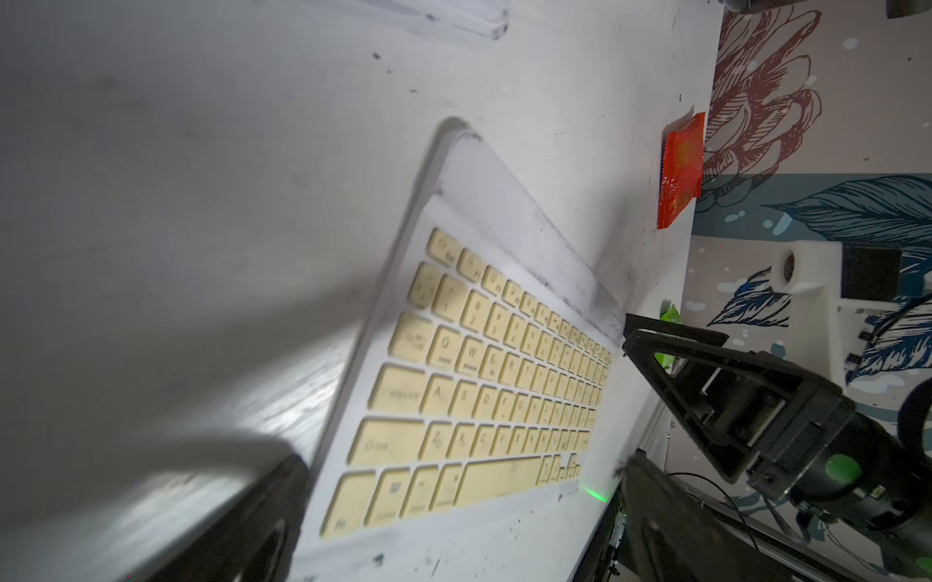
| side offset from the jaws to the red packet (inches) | right 8.2 |
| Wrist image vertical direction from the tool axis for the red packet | up |
